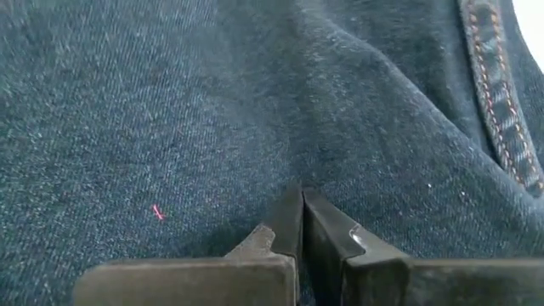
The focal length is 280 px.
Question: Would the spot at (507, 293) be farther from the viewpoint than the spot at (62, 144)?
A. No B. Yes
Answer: A

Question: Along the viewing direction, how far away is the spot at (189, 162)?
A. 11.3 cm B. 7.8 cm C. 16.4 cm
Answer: A

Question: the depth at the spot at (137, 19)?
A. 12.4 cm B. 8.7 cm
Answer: A

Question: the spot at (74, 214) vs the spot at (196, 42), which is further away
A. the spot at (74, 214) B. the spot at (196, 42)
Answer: B

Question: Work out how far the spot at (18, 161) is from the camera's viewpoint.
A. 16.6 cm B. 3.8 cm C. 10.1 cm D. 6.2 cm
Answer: C

